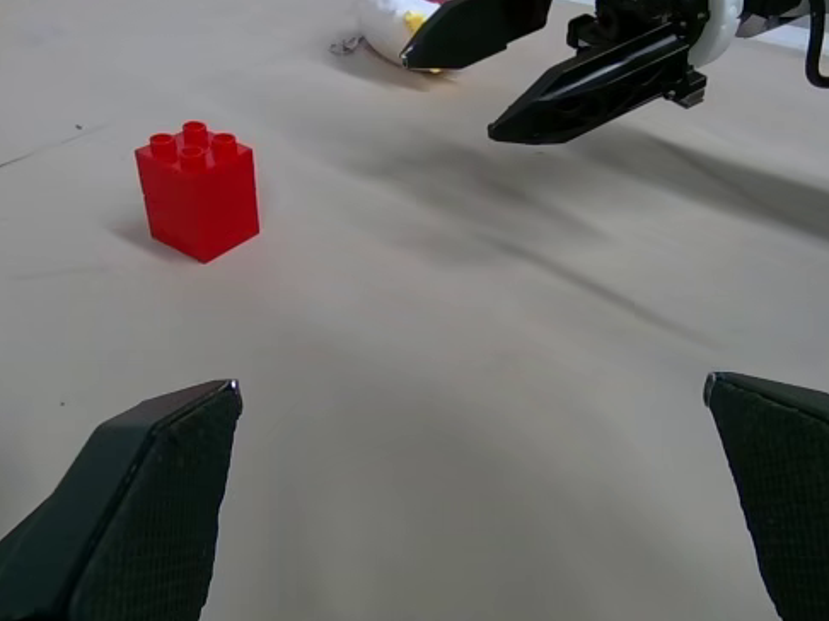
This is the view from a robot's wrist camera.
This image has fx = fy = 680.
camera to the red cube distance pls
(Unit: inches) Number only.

9.4

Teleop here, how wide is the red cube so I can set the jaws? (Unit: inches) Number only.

1.6

